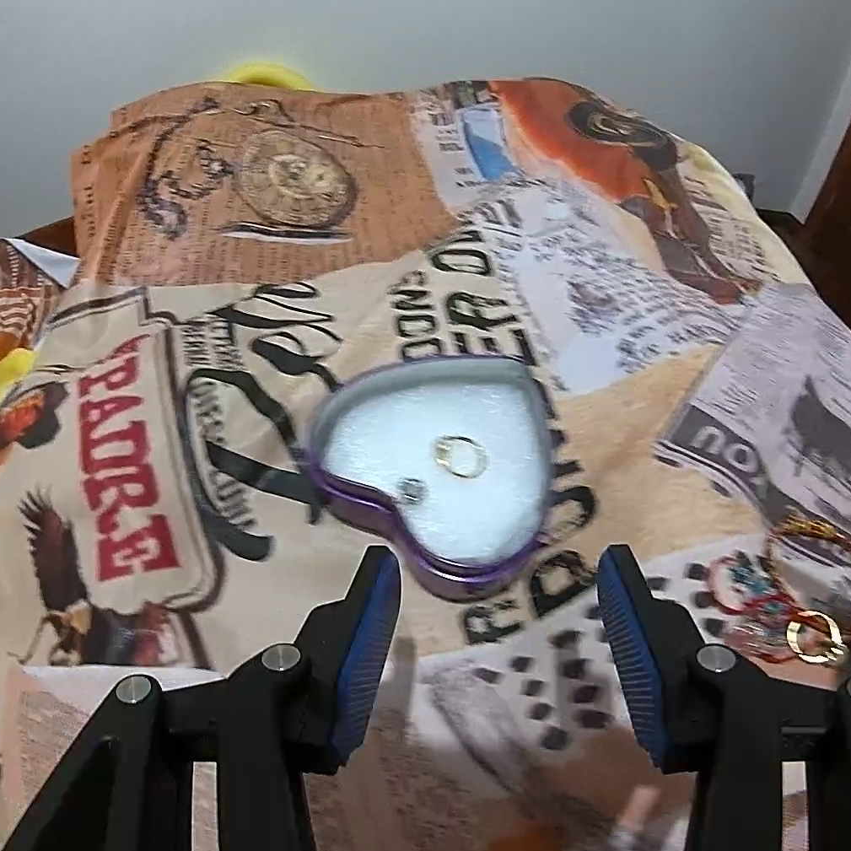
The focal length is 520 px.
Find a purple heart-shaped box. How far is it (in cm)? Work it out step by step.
Pixel: (434, 468)
Opposite edges: (310, 477), (554, 477)
Size in pixels = 554 - 310 = 244 px
Real size ≈ 9.5 cm
Depth = focal length * real size / size in pixels = 520 * 9.5 / 244 = 20.2 cm
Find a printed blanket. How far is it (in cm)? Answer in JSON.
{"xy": [584, 291], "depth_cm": 31.1}
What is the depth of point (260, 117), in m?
0.432
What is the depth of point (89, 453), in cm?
18.1
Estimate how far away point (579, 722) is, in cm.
14.5
